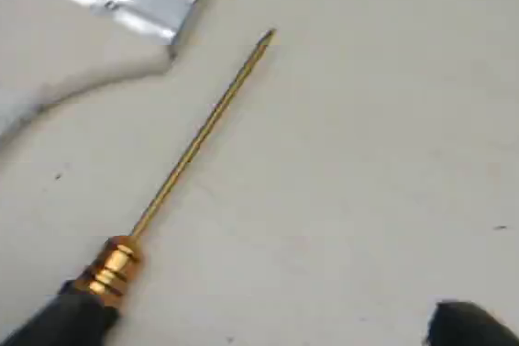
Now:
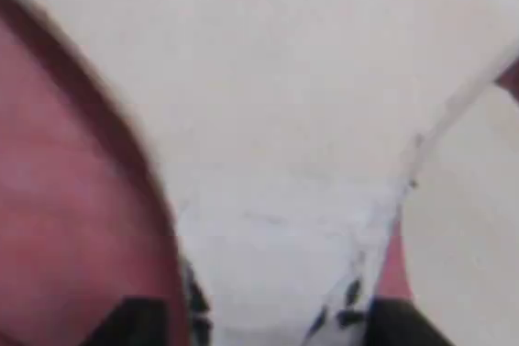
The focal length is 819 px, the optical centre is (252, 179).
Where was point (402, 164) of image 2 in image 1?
moved
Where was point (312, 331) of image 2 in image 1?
moved
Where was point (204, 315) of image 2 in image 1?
moved
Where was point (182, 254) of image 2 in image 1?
moved
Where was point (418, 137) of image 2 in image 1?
moved
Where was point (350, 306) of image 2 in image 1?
moved
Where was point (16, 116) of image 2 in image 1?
out of view
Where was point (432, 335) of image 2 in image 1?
on the gripper
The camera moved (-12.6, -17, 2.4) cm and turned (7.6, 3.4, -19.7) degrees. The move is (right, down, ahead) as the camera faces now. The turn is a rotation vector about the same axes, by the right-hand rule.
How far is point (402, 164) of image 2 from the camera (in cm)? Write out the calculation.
Same point in image 1: it moved, so can't triangulate
Estimated depth ~ 10.1 cm
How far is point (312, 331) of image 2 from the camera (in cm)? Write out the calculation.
Same point in image 1: it moved, so can't triangulate
Estimated depth ~ 10.3 cm
